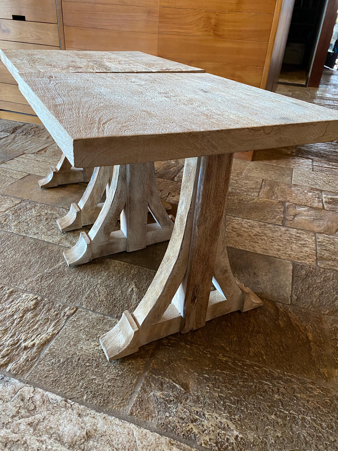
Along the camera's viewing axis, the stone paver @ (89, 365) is 1.7 m out.
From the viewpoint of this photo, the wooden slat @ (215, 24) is 3.2 m away.
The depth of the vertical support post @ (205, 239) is 1.7 m.
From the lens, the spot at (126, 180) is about 2.1 m away.
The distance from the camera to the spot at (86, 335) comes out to 1.8 m.
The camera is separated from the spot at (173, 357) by 1.7 m.
